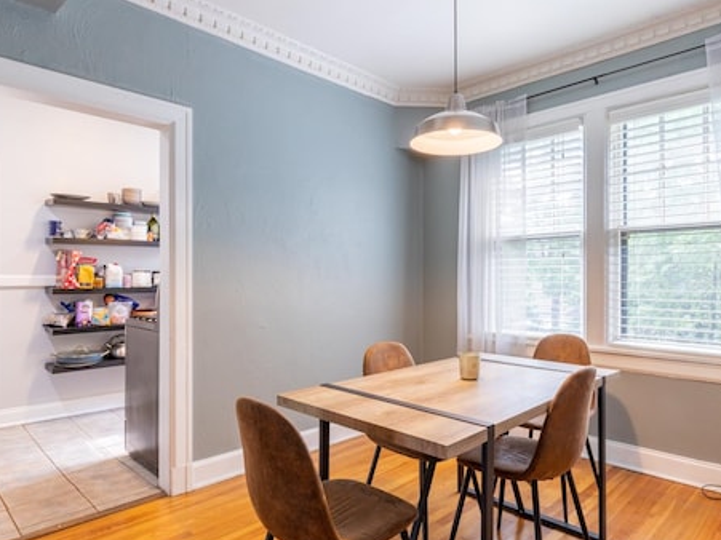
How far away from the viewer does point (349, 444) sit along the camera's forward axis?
3.56 metres

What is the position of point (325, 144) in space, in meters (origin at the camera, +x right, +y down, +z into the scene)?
(-0.24, -0.91, 3.56)

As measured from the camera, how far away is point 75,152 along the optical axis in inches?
181

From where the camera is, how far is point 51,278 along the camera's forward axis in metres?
4.46

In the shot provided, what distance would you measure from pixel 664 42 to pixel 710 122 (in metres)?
0.61

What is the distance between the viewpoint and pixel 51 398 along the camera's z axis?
4402 mm

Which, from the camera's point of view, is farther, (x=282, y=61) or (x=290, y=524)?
(x=282, y=61)

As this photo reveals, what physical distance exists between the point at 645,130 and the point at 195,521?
344 centimetres

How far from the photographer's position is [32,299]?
173 inches

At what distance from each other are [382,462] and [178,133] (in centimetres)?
239

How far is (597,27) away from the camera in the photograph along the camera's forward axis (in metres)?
2.93

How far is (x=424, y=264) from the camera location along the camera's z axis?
166 inches

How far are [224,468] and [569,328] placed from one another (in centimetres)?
246

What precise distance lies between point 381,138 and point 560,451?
293 cm

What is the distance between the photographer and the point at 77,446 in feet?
11.9

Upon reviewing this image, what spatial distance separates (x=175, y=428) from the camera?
2.78 m

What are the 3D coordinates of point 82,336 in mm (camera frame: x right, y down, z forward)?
(-2526, 618, 4594)

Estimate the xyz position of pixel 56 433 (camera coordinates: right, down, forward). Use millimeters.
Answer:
(-2379, 1302, 3946)

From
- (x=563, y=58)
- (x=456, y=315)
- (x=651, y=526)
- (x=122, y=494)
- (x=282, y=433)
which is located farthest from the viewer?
(x=456, y=315)

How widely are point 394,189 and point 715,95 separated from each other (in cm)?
228

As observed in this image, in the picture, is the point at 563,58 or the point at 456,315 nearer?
the point at 563,58

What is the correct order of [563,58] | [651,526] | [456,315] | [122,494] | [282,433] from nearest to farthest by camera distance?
1. [282,433]
2. [651,526]
3. [122,494]
4. [563,58]
5. [456,315]

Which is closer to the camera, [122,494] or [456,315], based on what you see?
[122,494]
